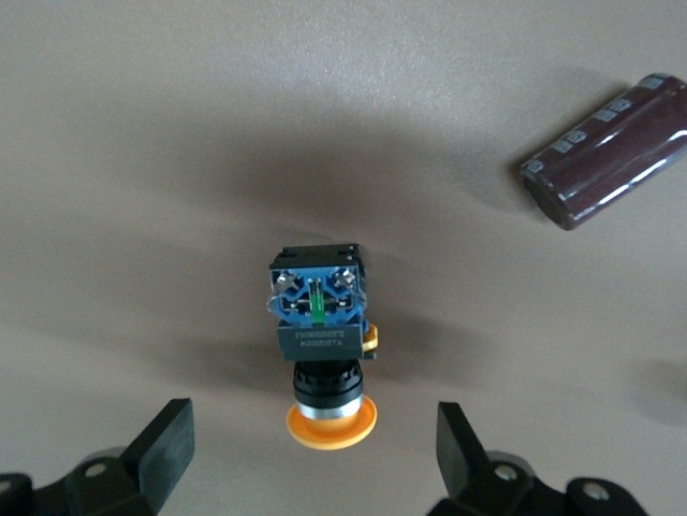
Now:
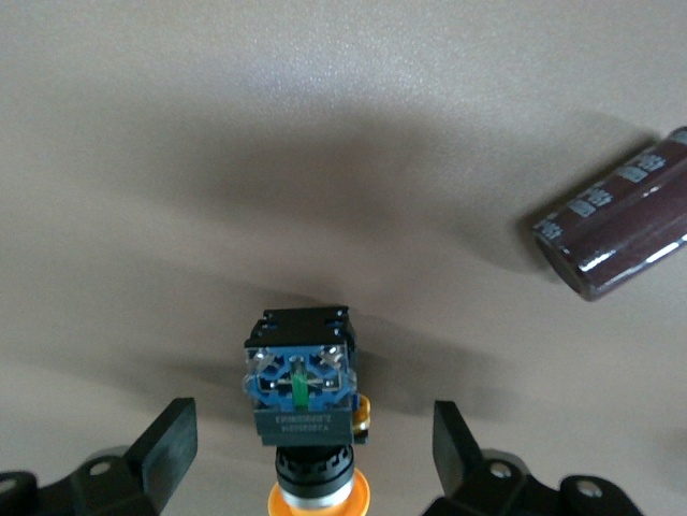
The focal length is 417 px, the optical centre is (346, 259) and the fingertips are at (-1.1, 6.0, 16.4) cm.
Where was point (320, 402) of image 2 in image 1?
[335, 319]
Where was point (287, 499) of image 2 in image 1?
[304, 411]
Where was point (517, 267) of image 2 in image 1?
[508, 207]
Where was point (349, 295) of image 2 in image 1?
[358, 234]
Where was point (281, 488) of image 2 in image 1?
[299, 403]
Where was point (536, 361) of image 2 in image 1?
[523, 294]
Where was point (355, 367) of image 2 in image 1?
[365, 291]
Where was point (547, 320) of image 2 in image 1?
[534, 256]
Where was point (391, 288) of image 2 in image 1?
[395, 227]
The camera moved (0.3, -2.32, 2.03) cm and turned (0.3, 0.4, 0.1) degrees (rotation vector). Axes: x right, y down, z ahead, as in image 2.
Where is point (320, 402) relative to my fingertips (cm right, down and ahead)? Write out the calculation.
In image 1: (335, 319)
Lens distortion: small
Corrected for the turn = (335, 319) rotated by (-0.3, -0.4, -0.1) degrees = (332, 321)
Parallax in y = 321 - 402 = -81 px
Pixels from centre = 321 - 259 = 62 px
Depth = (focal length * move down - pixels from centre * move ahead) / parallax = (417 * (-2.32) - 62 * 2.03) / (-81) = (-967.44 - 125.86) / (-81) = -1093.3 / (-81) = 13.5 cm
Right of the camera = (x - centre x) * depth / focal length = (320 - 346) * 13.5 / 417 = -0.8 cm
Down from the camera = (y - centre y) * depth / focal length = (402 - 259) * 13.5 / 417 = 4.6 cm
From the fingertips = (right, down, depth) - fingertips = (-0.8, 4.6, 13.5) - (-1.1, 6.0, 16.4) = (0.3, -1.4, -2.9) cm
Would closing now pinch that exact spot? maybe
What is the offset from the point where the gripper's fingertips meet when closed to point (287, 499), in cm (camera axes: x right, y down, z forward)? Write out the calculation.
In image 1: (304, 411)
Lens distortion: small
Corrected for the turn = (304, 411) rotated by (-0.3, -0.4, -0.1) degrees = (301, 414)
Parallax in y = 414 - 499 = -85 px
Pixels from centre = 414 - 259 = 155 px
Depth = (focal length * move down - pixels from centre * move ahead) / parallax = (417 * (-2.32) - 155 * 2.03) / (-85) = (-967.44 - 314.65) / (-85) = -1282.09 / (-85) = 15.1 cm
Right of the camera = (x - centre x) * depth / focal length = (287 - 346) * 15.1 / 417 = -2.1 cm
Down from the camera = (y - centre y) * depth / focal length = (499 - 259) * 15.1 / 417 = 8.7 cm
From the fingertips = (right, down, depth) - fingertips = (-2.1, 8.7, 15.1) - (-1.1, 6.0, 16.4) = (-1.0, 2.7, -1.3) cm
Would closing now pinch that exact spot? no
